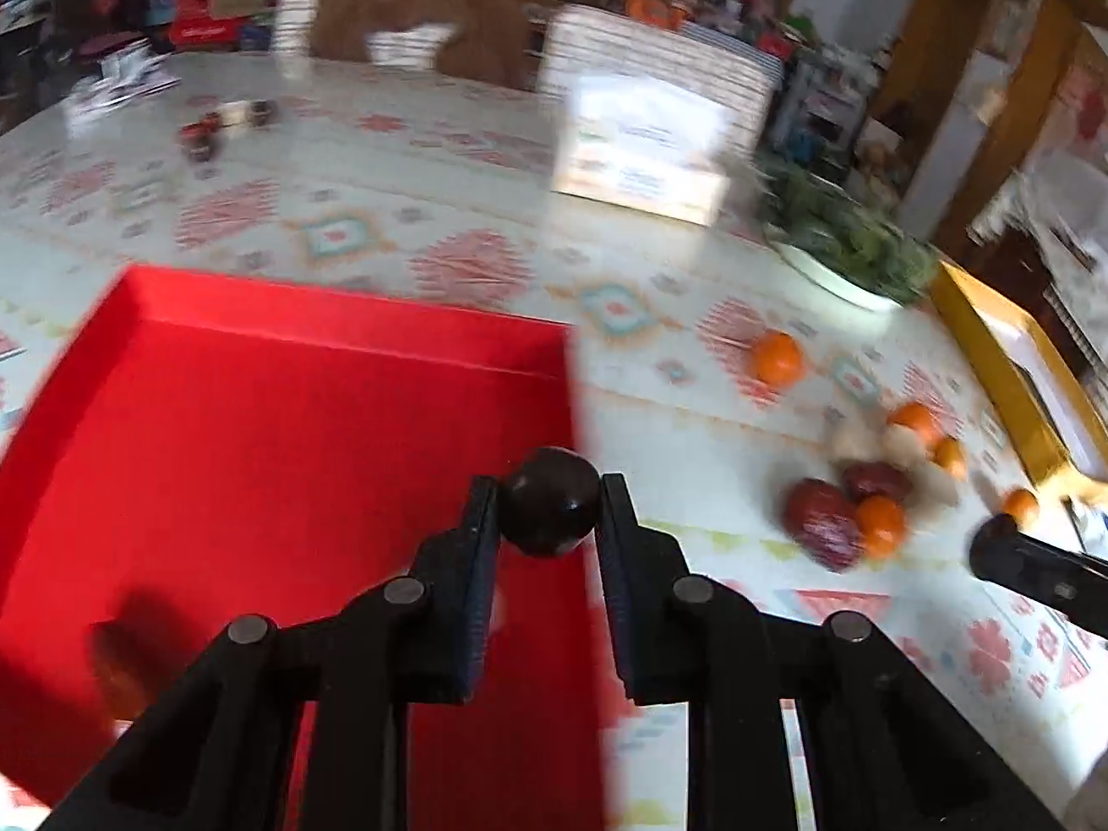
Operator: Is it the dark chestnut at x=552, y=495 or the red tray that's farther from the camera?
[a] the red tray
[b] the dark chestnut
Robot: [a]
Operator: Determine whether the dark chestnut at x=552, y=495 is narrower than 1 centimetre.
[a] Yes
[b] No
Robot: [b]
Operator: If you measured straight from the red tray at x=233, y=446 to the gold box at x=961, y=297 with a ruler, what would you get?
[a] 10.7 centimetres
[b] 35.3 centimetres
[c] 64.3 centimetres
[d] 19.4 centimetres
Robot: [c]
